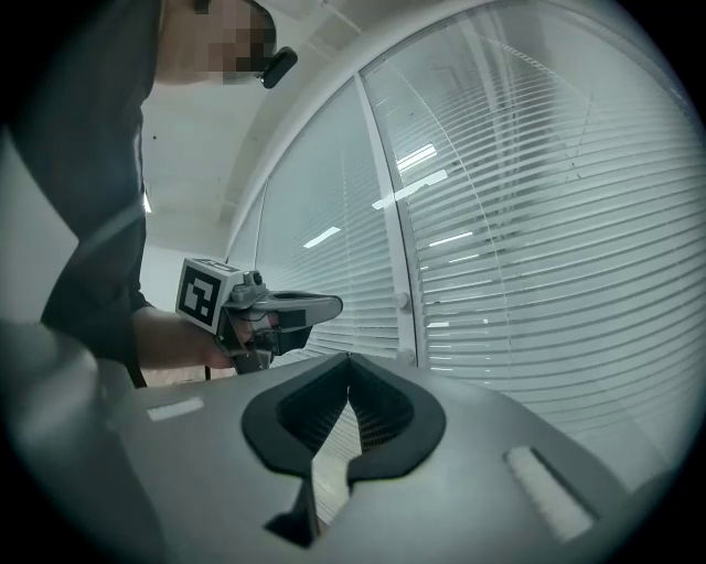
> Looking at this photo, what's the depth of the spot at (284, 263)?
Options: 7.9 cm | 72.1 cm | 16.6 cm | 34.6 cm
72.1 cm
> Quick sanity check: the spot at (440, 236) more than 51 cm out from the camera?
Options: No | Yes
No
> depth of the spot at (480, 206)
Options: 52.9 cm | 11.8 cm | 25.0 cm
25.0 cm
